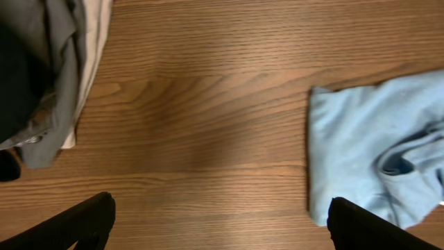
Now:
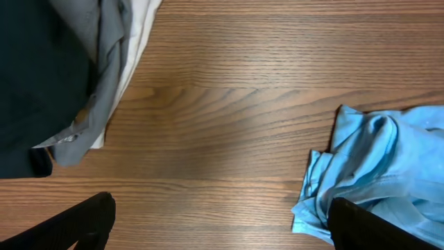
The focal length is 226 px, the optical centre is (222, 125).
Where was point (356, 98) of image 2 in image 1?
[326, 76]
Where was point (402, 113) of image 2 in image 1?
[375, 88]
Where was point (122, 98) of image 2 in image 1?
[89, 95]
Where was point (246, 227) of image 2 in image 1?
[227, 215]
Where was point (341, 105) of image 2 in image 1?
[312, 86]
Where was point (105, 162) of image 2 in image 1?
[79, 162]
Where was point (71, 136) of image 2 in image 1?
[34, 137]
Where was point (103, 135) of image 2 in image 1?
[73, 135]
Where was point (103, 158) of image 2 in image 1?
[76, 158]
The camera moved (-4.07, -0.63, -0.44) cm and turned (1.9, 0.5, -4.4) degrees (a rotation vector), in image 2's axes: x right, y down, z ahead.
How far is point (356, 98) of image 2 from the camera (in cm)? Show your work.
Match in image 1: (326, 76)
Lens distortion: small
Without the rotation = (326, 76) rotated by (-1.9, -0.5, 4.4) degrees = (326, 92)
Shift in x = 326 - 356 = -30 px
Pixels from centre = 326 - 222 = 104 px
Depth = (focal length * move right - pixels from centre * move ahead) / shift = (226 * (-4.07) - 104 * (-0.44)) / (-30) = (-919.82 - (-45.76)) / (-30) = -874.06 / (-30) = 29.1 cm
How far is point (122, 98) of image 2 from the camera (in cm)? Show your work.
Match in image 1: (89, 95)
Lens distortion: small
Without the rotation = (89, 95) rotated by (-1.9, -0.5, 4.4) degrees = (89, 92)
Shift in x = 89 - 122 = -33 px
Pixels from centre = 89 - 222 = -133 px
Depth = (focal length * move right - pixels from centre * move ahead) / shift = (226 * (-4.07) - (-133) * (-0.44)) / (-33) = (-919.82 - 58.52) / (-33) = -978.34 / (-33) = 29.6 cm
